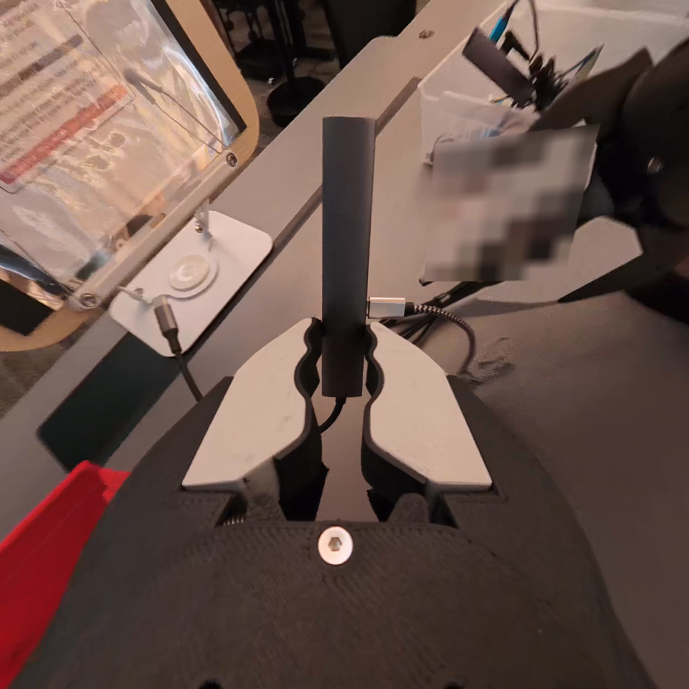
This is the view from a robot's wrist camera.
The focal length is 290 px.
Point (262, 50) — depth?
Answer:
About 1991 millimetres.
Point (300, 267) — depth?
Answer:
About 405 millimetres.
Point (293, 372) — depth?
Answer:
About 95 millimetres.
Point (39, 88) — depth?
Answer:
About 208 millimetres.
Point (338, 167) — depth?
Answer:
About 114 millimetres.
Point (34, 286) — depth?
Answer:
About 232 millimetres.
